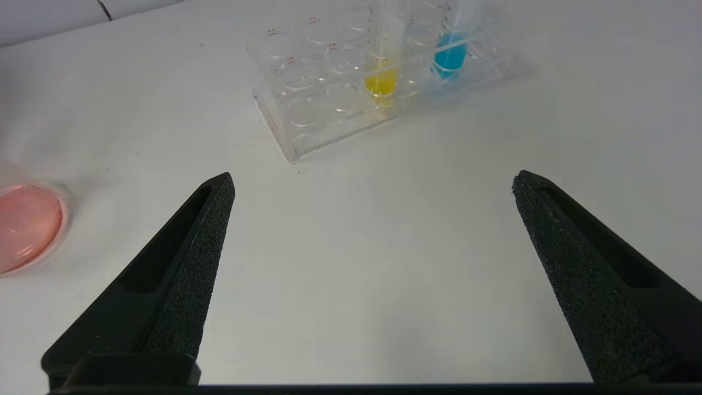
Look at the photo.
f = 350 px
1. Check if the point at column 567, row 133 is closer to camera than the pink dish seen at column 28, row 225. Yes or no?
no
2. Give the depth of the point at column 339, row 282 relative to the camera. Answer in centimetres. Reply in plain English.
The depth of the point at column 339, row 282 is 26.9 centimetres.
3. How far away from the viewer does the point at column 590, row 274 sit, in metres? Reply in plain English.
From where the picture was taken, the point at column 590, row 274 is about 0.080 metres away.
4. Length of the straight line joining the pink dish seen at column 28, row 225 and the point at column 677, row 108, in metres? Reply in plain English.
The real-world distance between the pink dish seen at column 28, row 225 and the point at column 677, row 108 is approximately 0.618 metres.
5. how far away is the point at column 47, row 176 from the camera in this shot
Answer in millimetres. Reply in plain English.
Relative to the camera, the point at column 47, row 176 sits at a depth of 298 millimetres.
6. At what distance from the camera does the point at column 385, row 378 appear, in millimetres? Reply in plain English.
Seen from the camera, the point at column 385, row 378 lies at a depth of 239 millimetres.
